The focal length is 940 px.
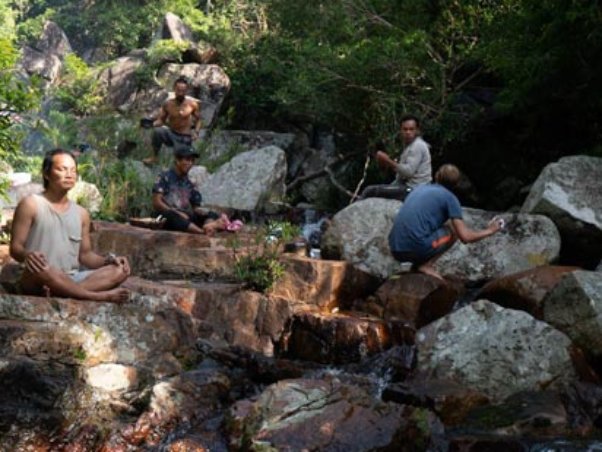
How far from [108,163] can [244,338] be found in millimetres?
8461

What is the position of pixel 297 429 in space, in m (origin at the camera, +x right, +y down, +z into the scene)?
(-0.03, 1.30, 6.07)

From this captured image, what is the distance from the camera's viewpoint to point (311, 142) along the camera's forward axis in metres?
21.4

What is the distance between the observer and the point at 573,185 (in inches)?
465

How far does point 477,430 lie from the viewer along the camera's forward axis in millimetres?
6835

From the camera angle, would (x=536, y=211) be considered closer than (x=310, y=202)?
Yes

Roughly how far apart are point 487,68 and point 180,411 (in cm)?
1137

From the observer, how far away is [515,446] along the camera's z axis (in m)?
6.44

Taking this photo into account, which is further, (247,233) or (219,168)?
(219,168)

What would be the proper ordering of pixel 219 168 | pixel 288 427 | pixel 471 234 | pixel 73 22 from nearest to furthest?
pixel 288 427 → pixel 471 234 → pixel 219 168 → pixel 73 22

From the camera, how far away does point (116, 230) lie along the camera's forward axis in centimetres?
1054

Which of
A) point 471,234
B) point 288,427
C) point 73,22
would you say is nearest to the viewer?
point 288,427

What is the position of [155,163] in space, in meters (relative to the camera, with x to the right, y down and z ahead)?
(-2.40, -1.04, 15.32)

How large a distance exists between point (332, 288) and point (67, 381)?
4.40 metres

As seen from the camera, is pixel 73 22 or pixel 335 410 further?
pixel 73 22

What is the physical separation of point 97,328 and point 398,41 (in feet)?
34.4

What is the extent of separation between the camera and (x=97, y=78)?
27741 millimetres

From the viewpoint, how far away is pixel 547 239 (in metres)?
11.2

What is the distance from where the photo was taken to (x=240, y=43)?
2604 cm

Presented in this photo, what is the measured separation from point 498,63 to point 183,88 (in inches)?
193

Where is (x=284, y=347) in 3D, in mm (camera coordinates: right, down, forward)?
(-167, 1159, 9036)

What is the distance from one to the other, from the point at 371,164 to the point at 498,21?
3.81m

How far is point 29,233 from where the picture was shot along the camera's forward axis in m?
7.25
